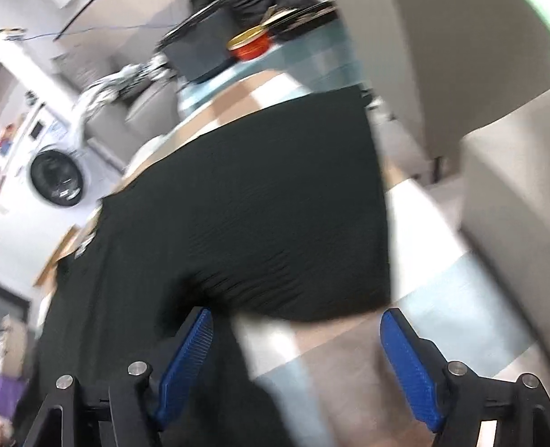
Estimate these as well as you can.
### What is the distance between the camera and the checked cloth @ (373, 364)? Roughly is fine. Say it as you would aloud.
thirteen centimetres

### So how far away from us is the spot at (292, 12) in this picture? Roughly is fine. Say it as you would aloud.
seventy-five centimetres

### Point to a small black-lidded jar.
can't see any small black-lidded jar

